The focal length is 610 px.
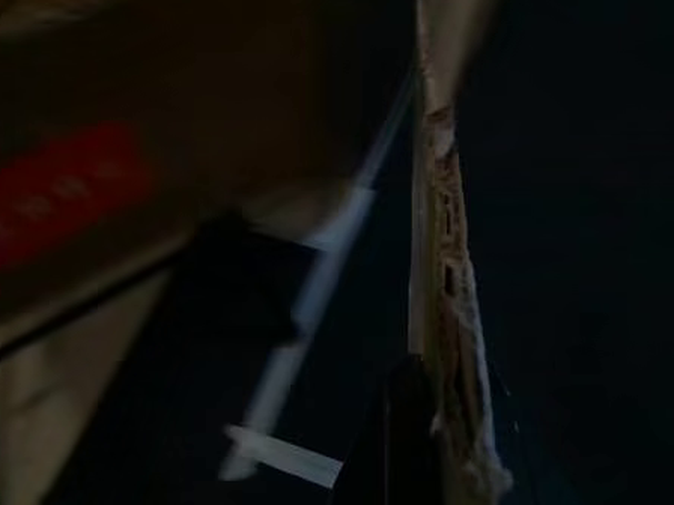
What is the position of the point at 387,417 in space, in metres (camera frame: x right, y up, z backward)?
(0.007, -0.021, -0.078)

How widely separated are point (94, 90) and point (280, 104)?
0.361ft

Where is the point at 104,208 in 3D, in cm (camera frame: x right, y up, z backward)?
(-12.5, 2.4, -34.6)

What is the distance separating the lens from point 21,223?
321 millimetres

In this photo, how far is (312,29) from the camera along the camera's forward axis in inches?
13.11

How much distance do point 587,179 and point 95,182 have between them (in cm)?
72.5

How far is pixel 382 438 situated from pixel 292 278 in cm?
72.4

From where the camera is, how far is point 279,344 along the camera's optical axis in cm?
75.0

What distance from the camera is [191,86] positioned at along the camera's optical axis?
0.315 m

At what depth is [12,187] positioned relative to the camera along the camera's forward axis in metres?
0.300

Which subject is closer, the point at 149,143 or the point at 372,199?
the point at 149,143

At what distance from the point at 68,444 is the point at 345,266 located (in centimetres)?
38.5

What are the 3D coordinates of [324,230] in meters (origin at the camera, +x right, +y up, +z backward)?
(-0.015, 0.029, -0.832)

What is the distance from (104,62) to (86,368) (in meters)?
0.573

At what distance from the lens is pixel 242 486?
662 mm

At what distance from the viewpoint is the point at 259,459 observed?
0.677 meters

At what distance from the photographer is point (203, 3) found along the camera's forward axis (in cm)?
28.2

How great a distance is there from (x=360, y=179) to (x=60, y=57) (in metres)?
0.629

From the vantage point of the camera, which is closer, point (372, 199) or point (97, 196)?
point (97, 196)

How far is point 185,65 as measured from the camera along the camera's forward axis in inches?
11.91

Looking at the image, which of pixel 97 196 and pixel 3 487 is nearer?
pixel 97 196
